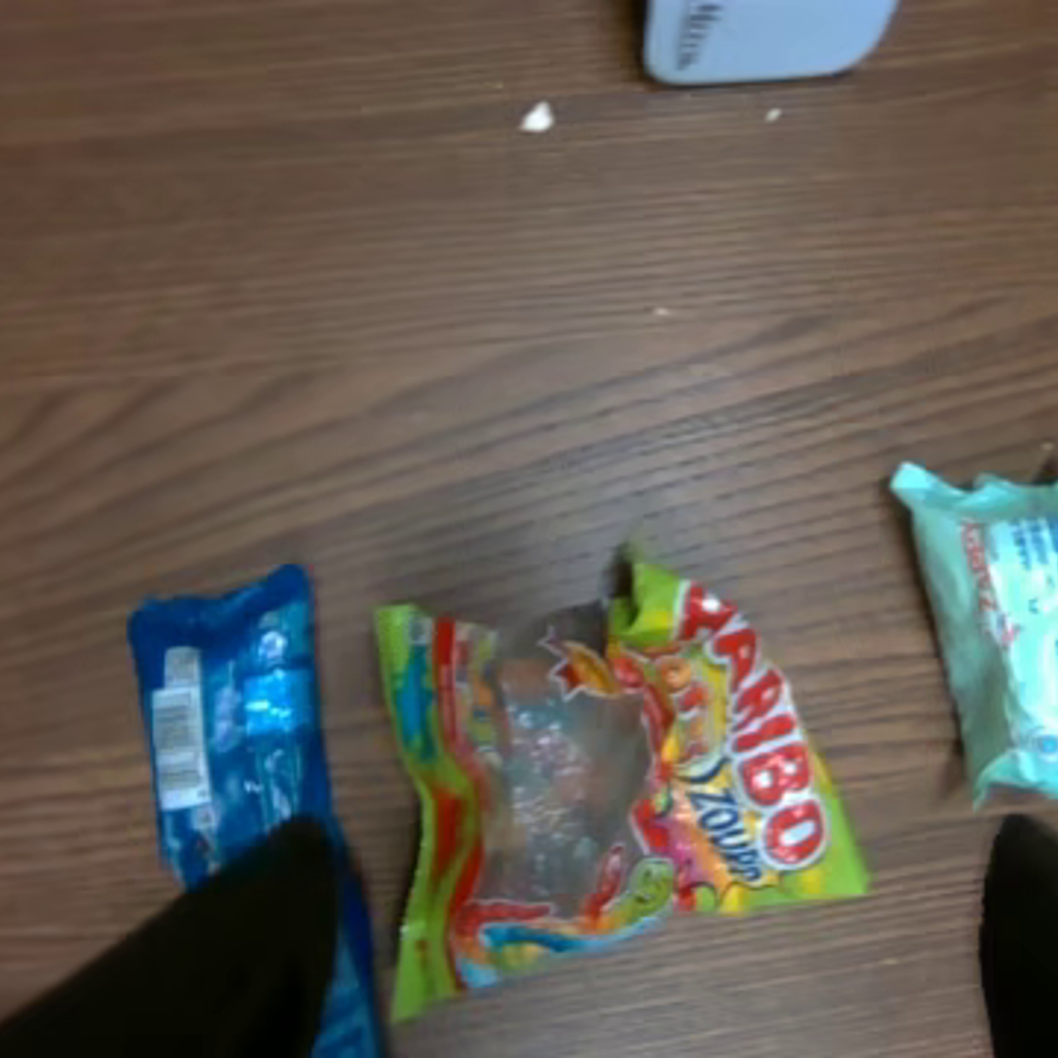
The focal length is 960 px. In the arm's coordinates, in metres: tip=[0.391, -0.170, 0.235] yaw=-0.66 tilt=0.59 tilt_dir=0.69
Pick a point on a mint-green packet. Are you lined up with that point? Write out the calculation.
Mint-green packet: at (1018, 542)
Going straight down, the gripper lands at: (550, 725)
Gap right in the image ≈ 0.154 m
Gap up in the image ≈ 0.059 m
Image right, in the arm's axes = (cos(yaw), sin(yaw)) = (cos(-0.66), sin(-0.66)) = (0.790, -0.613)
Image up, in the arm's axes = (-sin(yaw), cos(yaw)) = (0.613, 0.790)
Move = gap right × image right + gap up × image up = 0.154 × (0.790, -0.613) + 0.059 × (0.613, 0.790) = (0.158, -0.048) m
Goal = tip + move = (0.391, -0.170) + (0.158, -0.048) = (0.549, -0.218) m
Length of the move = √(0.158² + (-0.048)²) = 0.165 m
Lined up (within 0.02 m)? 0.165 ≥ 0.02, so no
